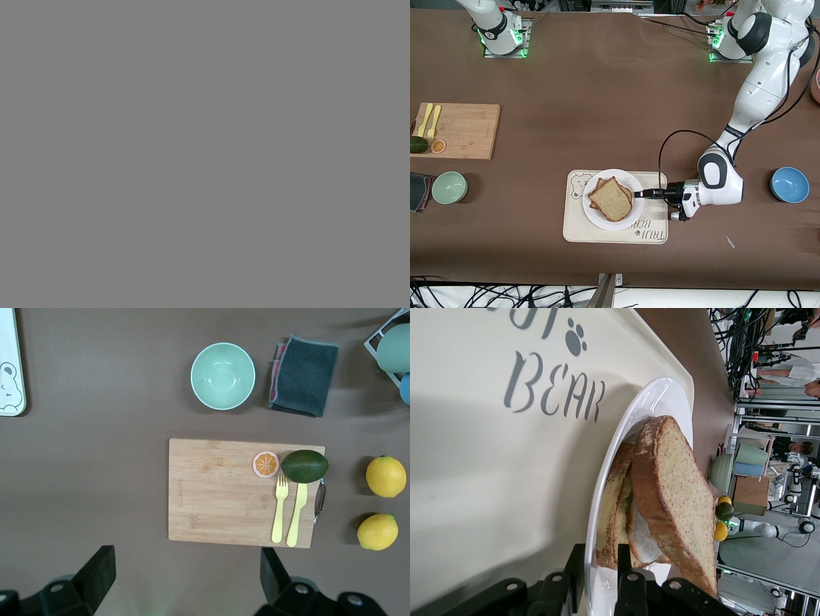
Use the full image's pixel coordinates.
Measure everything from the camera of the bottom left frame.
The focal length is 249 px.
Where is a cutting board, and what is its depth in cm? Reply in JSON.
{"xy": [218, 494], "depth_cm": 54.9}
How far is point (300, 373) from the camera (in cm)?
48.4
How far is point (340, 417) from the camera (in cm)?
51.3
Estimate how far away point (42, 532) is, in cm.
60.5
